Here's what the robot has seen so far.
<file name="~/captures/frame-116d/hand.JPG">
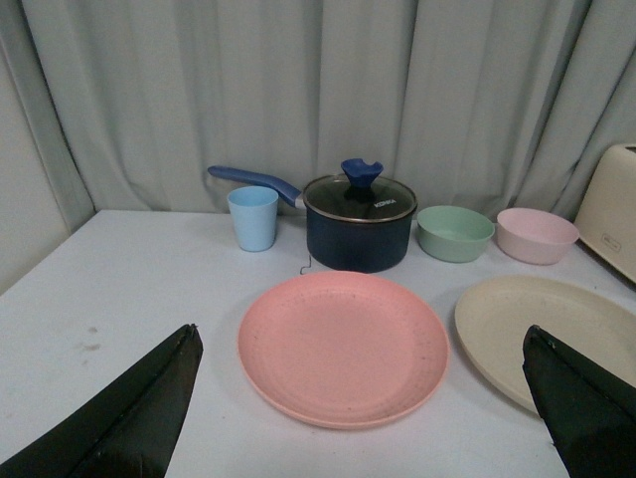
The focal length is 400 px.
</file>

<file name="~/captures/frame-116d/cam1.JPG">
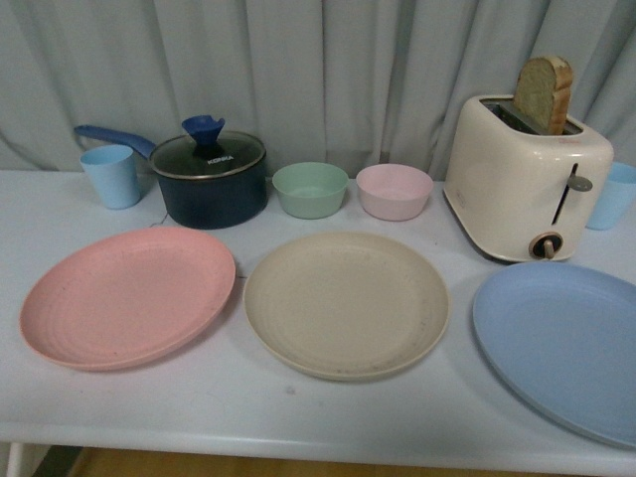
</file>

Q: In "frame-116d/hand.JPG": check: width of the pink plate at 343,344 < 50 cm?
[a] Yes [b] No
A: a
